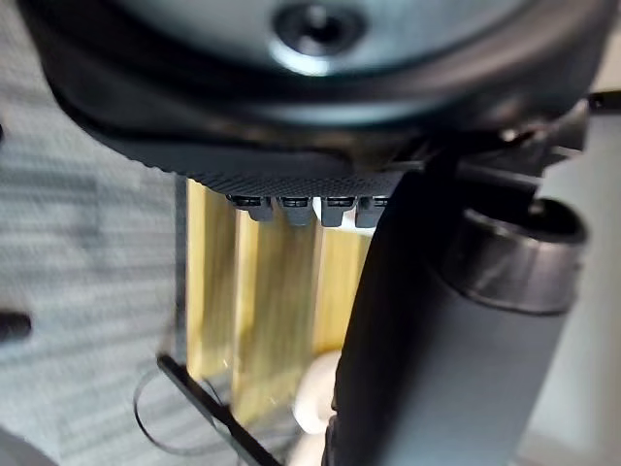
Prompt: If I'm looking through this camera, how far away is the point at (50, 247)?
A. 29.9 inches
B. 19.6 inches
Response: B. 19.6 inches

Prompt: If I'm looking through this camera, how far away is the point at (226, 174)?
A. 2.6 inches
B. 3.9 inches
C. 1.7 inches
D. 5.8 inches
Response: A. 2.6 inches

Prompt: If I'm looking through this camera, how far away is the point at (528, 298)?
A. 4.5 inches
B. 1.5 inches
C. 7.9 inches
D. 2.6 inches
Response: B. 1.5 inches

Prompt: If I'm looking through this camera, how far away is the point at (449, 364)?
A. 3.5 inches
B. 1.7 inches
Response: B. 1.7 inches

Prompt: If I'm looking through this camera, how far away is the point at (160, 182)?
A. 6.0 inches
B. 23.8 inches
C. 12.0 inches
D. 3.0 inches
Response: B. 23.8 inches

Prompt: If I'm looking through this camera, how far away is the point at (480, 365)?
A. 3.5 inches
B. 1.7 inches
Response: B. 1.7 inches

